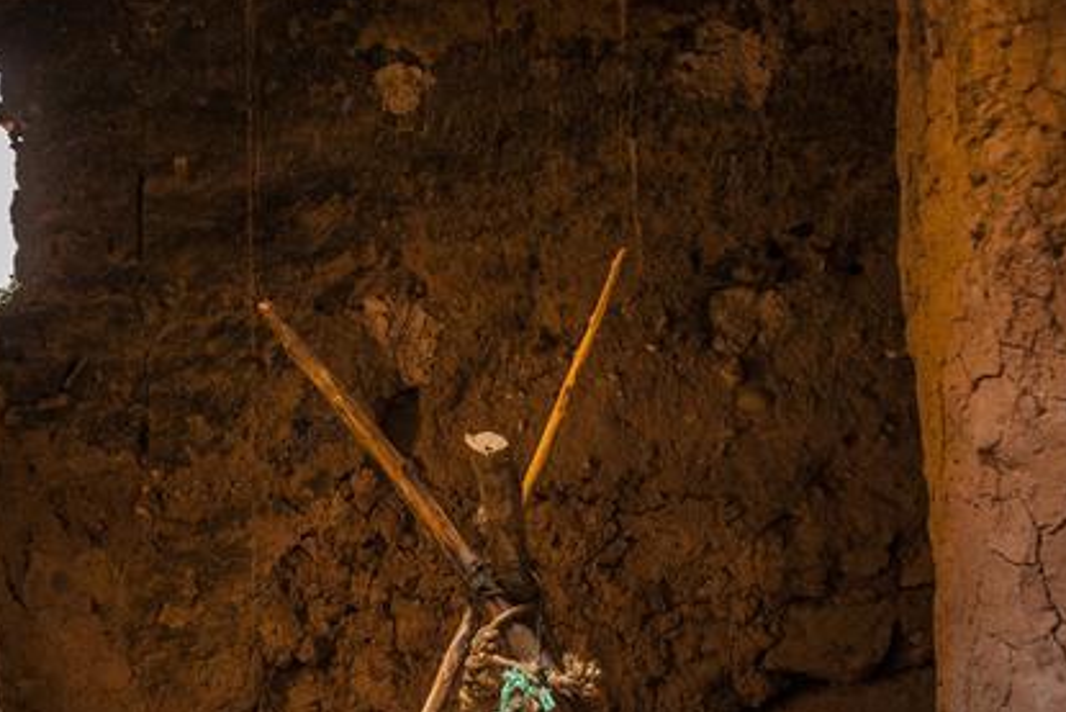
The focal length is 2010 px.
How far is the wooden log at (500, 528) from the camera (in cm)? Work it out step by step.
Endpoints: (489, 430), (515, 606)
Physical size ~ 31.6 cm
Size in pixels = sqrt((515 - 489)**2 + (606 - 430)**2) = 178 px
Distance from the camera = focal length * physical size / size in pixels = 2010 * 31.6 / 178 = 356.8 cm
